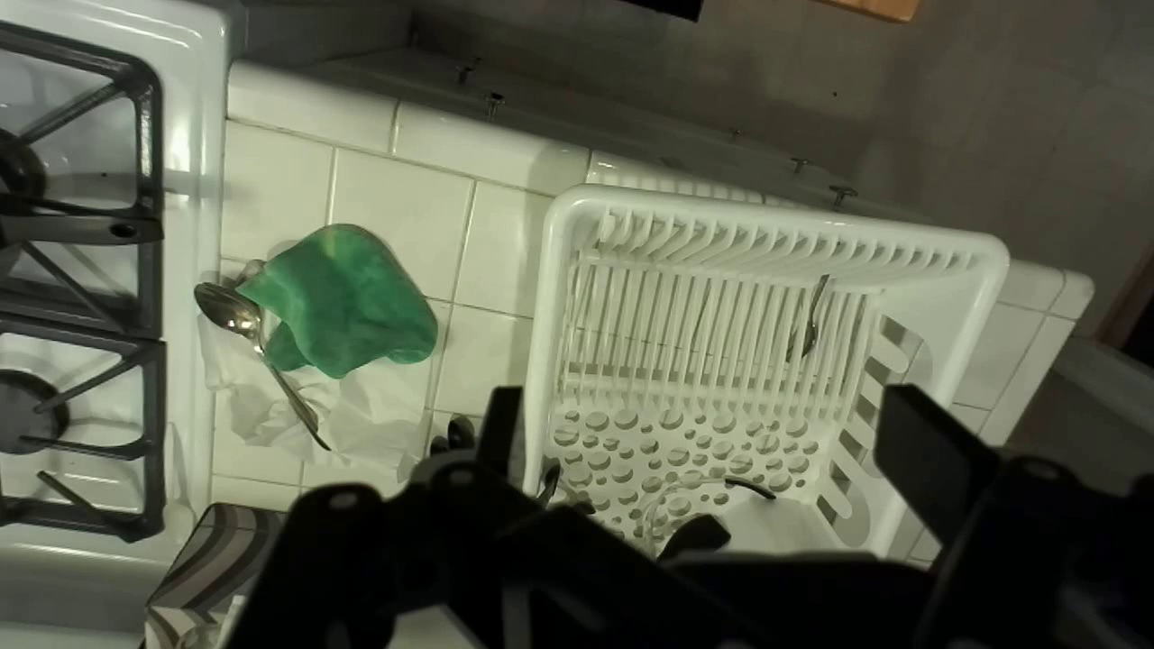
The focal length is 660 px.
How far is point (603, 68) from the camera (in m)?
1.41
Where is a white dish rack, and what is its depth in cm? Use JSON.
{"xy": [682, 399], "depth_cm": 62.9}
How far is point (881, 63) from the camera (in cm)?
145.5
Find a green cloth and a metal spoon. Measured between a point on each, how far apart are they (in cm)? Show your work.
Green cloth: at (334, 285), depth ≈ 55.5 cm
Metal spoon: at (230, 309), depth ≈ 55.1 cm
Difference across the image ≈ 8.8 cm
Depth difference = 55.5 - 55.1 = 0.4 cm
Straight-line distance = sqrt(difference across the image^2 + depth difference^2) = sqrt(8.8^2 + 0.4^2) = 8.8 cm
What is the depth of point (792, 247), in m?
0.47
